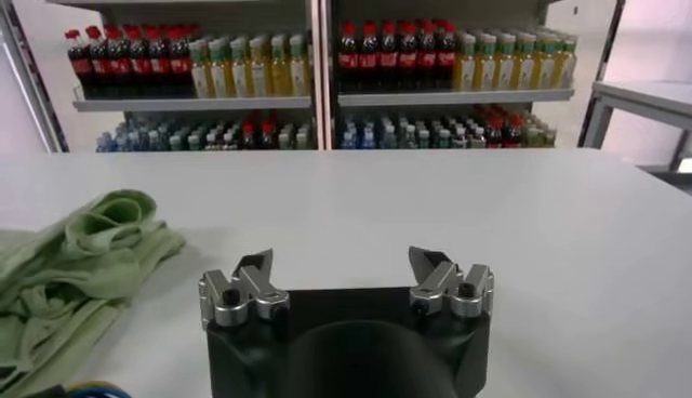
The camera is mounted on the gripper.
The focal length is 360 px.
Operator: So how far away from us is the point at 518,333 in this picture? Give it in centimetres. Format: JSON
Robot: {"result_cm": 27.0}
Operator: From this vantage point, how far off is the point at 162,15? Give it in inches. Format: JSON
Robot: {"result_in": 58.9}
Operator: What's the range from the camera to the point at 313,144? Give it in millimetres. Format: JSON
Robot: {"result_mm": 1431}
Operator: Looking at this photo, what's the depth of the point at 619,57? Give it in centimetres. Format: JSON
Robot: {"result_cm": 194.7}
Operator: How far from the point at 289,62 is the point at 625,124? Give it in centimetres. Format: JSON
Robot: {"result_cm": 208.8}
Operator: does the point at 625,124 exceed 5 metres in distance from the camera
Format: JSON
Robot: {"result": false}
